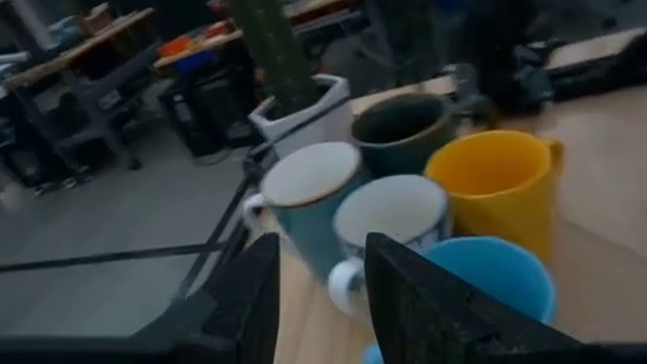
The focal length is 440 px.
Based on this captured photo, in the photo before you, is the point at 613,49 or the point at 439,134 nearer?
the point at 439,134

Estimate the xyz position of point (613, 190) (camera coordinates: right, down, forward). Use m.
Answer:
(0.295, 0.008, 0.469)

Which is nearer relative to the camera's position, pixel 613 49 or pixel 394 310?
pixel 394 310

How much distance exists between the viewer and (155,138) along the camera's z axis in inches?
153.41

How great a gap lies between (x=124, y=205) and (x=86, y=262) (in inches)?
22.51

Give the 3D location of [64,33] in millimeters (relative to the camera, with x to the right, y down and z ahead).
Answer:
(-2275, -1307, 3684)

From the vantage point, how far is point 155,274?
7.076ft

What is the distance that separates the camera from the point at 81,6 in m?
3.836

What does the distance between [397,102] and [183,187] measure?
2617 mm

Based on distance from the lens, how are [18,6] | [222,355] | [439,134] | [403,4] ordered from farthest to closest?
1. [18,6]
2. [403,4]
3. [439,134]
4. [222,355]

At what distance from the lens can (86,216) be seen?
3057mm

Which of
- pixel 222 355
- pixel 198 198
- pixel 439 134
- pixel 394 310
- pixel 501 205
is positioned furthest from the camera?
pixel 198 198

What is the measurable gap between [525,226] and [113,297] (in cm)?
220.8

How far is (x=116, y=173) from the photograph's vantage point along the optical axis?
3553mm

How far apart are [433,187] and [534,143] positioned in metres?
0.094

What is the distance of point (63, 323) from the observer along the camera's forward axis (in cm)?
207.5

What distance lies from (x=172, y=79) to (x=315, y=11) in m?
1.387

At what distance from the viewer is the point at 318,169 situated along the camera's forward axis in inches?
15.10

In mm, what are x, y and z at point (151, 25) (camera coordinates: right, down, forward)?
(-1518, -1385, 3773)

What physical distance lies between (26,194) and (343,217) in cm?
461.7

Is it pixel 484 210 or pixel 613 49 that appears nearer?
pixel 484 210

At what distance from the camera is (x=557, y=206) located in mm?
477

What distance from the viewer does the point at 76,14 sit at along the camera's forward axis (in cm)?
368.0
